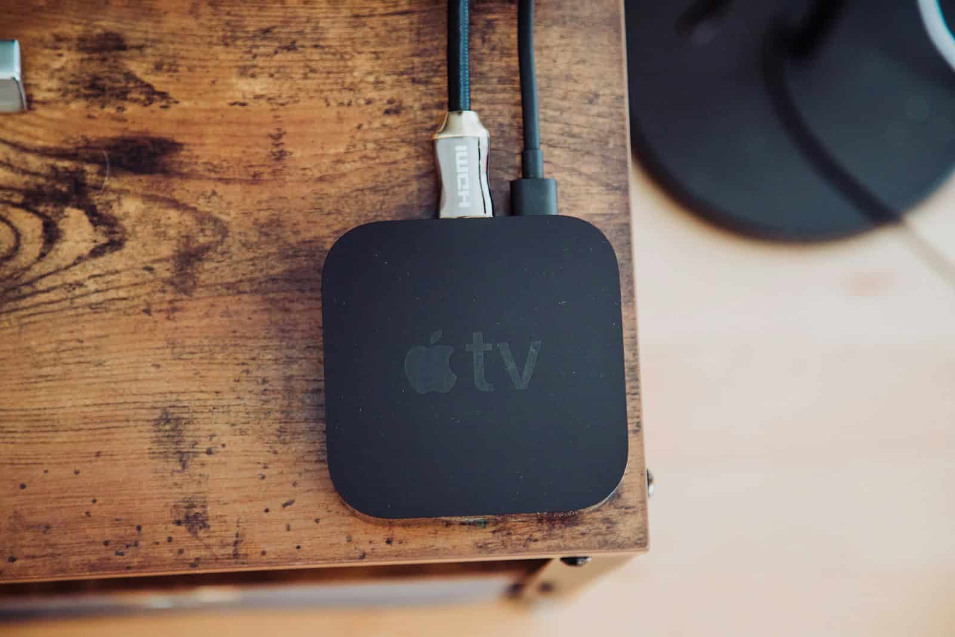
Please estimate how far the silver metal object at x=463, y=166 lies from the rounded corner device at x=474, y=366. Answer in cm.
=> 6.7
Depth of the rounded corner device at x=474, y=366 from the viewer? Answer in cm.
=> 34.6
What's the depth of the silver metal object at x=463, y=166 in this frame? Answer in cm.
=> 35.5
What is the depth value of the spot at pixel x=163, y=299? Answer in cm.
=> 36.7
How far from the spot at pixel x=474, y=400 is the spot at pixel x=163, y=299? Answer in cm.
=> 11.4
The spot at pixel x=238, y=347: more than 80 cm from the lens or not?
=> no
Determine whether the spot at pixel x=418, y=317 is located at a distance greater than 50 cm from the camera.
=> no
